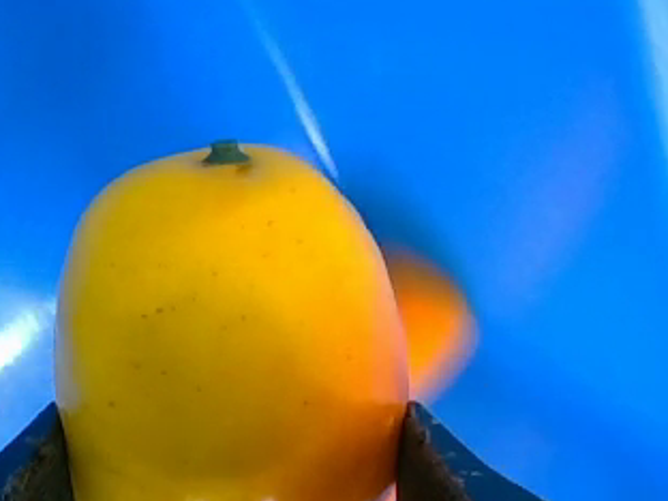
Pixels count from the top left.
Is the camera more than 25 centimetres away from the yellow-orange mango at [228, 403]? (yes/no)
no
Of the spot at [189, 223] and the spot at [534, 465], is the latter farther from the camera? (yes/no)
yes
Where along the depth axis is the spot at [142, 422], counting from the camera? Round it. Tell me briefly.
I'd say 11 centimetres.
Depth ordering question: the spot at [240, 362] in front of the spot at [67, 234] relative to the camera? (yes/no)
yes
